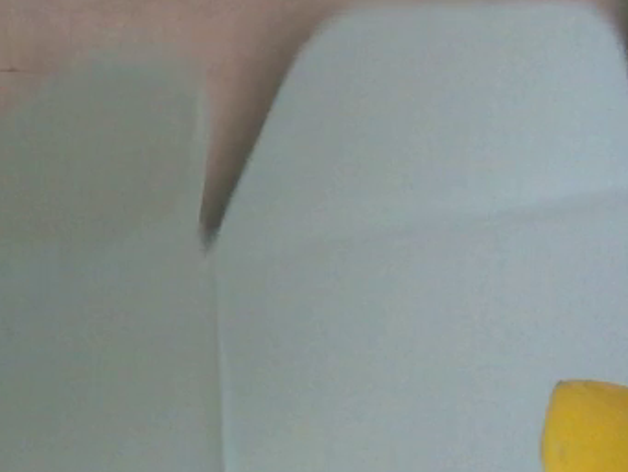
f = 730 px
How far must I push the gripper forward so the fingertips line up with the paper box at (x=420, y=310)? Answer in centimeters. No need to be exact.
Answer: 4 cm
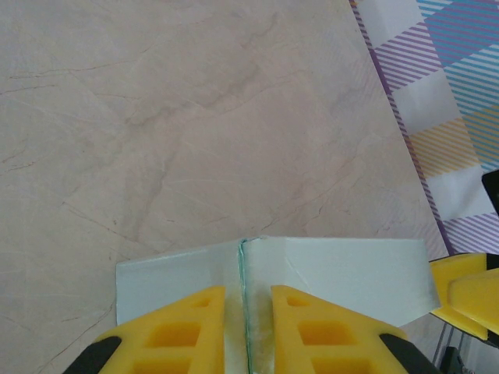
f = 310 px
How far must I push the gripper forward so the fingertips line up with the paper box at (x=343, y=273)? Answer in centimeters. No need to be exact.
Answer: 3 cm
